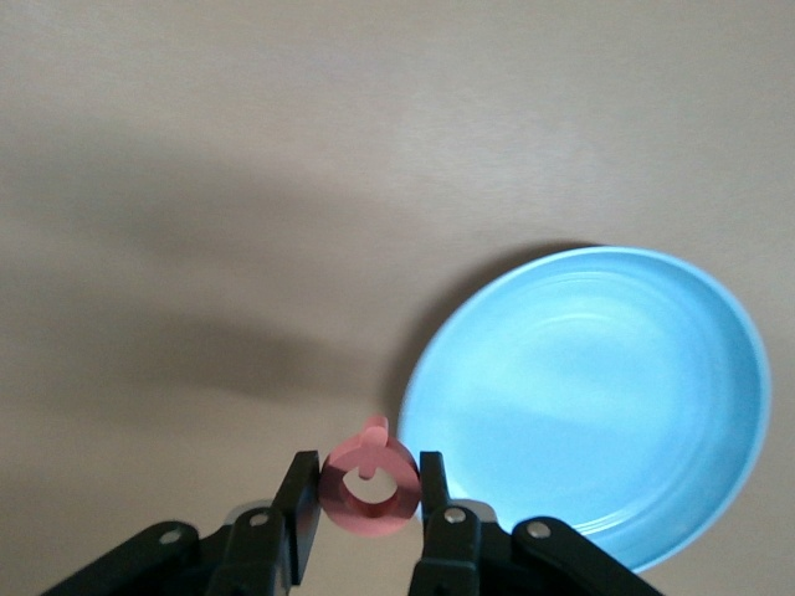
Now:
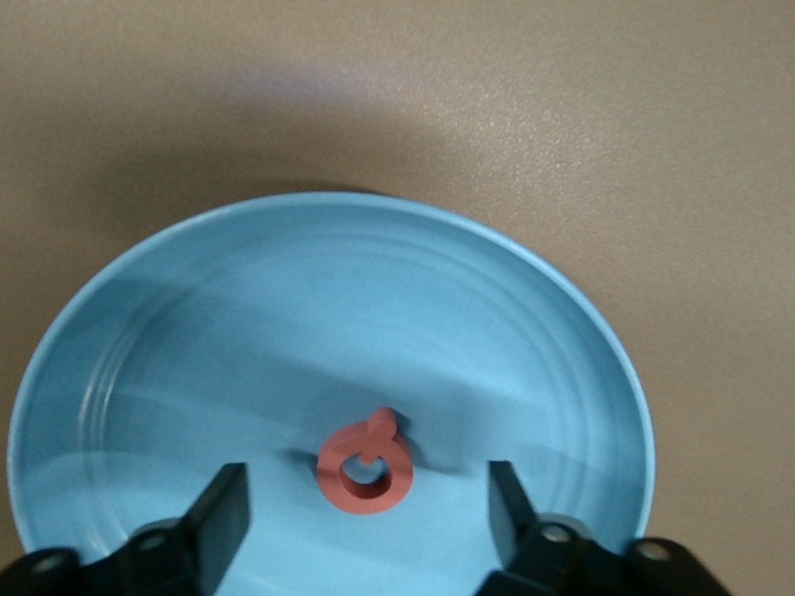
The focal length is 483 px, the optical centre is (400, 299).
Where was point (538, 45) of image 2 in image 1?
[681, 155]
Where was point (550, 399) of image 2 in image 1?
[693, 356]
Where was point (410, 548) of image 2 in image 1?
[607, 463]
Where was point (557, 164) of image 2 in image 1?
[691, 218]
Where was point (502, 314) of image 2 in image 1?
[665, 307]
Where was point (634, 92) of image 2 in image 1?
[733, 176]
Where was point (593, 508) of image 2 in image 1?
[723, 423]
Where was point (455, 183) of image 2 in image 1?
[636, 233]
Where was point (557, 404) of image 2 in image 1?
[697, 359]
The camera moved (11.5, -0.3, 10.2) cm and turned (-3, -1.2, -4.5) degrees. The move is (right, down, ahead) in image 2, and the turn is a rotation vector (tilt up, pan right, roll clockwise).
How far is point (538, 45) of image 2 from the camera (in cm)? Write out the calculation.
Match in image 1: (681, 155)
Lens distortion: small
Without the rotation = (681, 155) rotated by (3, 1.2, 4.5) degrees = (711, 149)
Disparity in x = 711 - 538 = 173 px
Pixels from centre = 711 - 400 = 311 px
Depth = (focal length · move right - pixels from centre · move ahead) / disparity = (483 · 11.5 - 311 · 10.2) / 173 = (5554.5 - 3172.2) / 173 = 2382.3 / 173 = 13.8 cm
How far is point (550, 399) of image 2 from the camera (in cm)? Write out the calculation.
Match in image 1: (693, 356)
Lens distortion: small
Without the rotation = (693, 356) rotated by (3, 1.2, 4.5) degrees = (701, 354)
Disparity in x = 701 - 550 = 151 px
Pixels from centre = 701 - 400 = 301 px
Depth = (focal length · move right - pixels from centre · move ahead) / disparity = (483 · 11.5 - 301 · 10.2) / 151 = (5554.5 - 3070.2) / 151 = 2484.3 / 151 = 16.5 cm
